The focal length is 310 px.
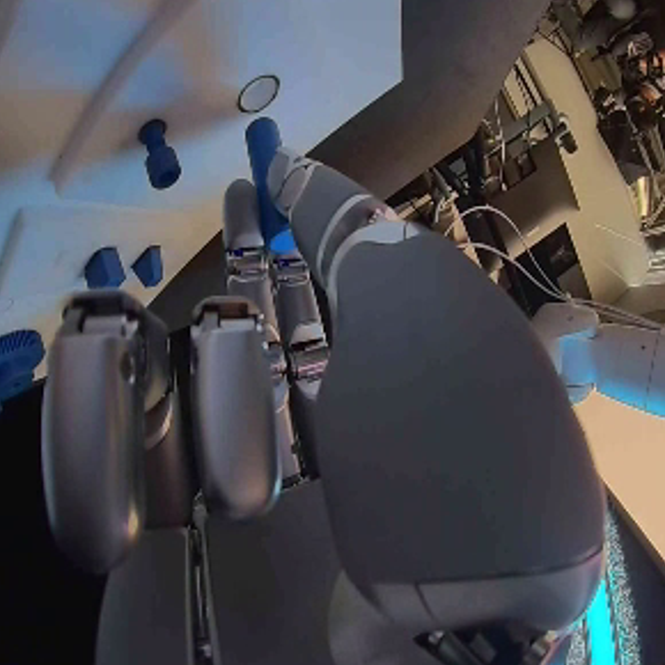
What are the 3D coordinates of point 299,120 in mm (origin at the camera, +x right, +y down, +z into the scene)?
(-23, -106, 176)

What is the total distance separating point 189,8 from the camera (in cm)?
7.0

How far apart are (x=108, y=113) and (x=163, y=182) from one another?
0.031 meters

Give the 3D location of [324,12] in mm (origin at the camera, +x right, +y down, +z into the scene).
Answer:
(-6, -114, 108)

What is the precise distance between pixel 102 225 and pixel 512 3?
0.320 metres

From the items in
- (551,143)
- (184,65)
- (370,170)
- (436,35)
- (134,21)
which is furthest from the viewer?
(551,143)

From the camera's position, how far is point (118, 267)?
0.156 m

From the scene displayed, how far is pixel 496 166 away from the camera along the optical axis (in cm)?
127.0

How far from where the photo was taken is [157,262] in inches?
7.48

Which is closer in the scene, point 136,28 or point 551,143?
point 136,28

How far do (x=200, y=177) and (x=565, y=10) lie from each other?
9.495 ft

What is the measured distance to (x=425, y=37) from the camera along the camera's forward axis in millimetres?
170

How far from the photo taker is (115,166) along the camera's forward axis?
10.7 centimetres

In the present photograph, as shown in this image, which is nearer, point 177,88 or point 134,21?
point 134,21

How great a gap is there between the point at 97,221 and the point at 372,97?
198mm

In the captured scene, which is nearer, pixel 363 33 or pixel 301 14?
pixel 301 14

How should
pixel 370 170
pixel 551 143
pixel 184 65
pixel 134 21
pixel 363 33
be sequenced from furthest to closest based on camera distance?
pixel 551 143, pixel 370 170, pixel 363 33, pixel 184 65, pixel 134 21

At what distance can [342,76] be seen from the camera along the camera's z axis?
0.162 m

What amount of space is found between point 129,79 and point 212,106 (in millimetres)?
44

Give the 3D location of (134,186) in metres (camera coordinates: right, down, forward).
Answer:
(-0.098, -0.054, 0.128)

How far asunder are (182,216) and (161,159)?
0.297ft

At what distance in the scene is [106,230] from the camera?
0.140 m

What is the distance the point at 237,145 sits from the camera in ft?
0.517
